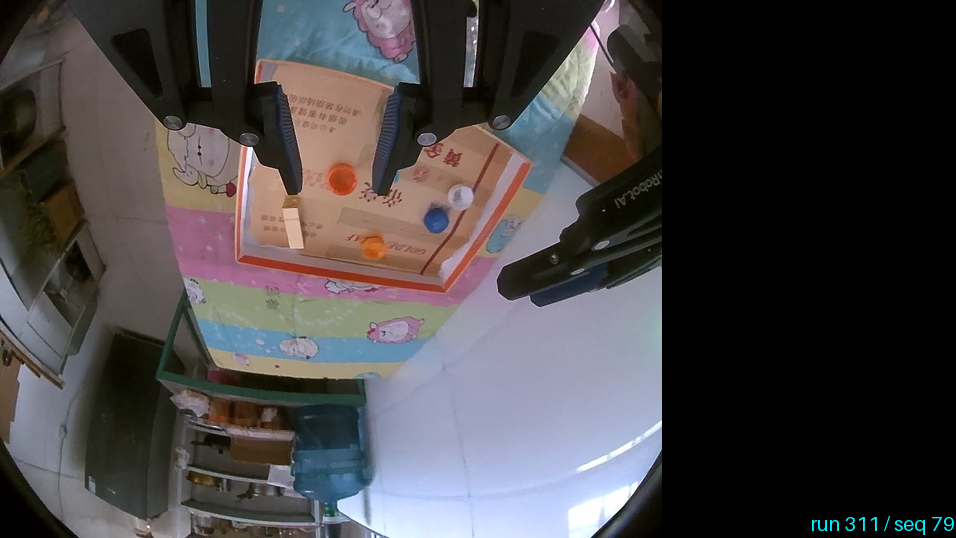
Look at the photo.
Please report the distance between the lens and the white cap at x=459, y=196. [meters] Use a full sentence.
The range from the camera to the white cap at x=459, y=196 is 0.268 m.

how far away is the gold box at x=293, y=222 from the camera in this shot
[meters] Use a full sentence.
The camera is separated from the gold box at x=293, y=222 by 0.275 m.

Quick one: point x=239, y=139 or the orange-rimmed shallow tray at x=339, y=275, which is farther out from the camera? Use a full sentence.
Between the orange-rimmed shallow tray at x=339, y=275 and point x=239, y=139, the object deeper in the scene is the orange-rimmed shallow tray at x=339, y=275.

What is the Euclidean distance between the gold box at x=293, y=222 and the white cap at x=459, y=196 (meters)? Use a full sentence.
As the crow flies, the gold box at x=293, y=222 to the white cap at x=459, y=196 is 0.194 m.

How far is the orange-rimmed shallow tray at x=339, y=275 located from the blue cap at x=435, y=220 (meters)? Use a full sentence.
The vector from the orange-rimmed shallow tray at x=339, y=275 to the blue cap at x=435, y=220 has a length of 0.138 m.

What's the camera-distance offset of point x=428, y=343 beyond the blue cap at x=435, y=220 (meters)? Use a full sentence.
Along the viewing axis, point x=428, y=343 lies beyond the blue cap at x=435, y=220 by 0.267 m.

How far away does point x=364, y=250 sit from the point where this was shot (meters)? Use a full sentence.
Along the camera's viewing axis, point x=364, y=250 is 0.321 m out.

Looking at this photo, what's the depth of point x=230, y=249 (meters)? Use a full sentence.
The estimated depth of point x=230, y=249 from the camera is 0.323 m.

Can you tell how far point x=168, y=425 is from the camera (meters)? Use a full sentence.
Point x=168, y=425 appears at a camera distance of 1.259 m.

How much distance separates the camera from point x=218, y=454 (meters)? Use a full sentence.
Relative to the camera, point x=218, y=454 sits at a depth of 1.387 m.

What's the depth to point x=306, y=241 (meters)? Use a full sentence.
The depth of point x=306, y=241 is 0.316 m.

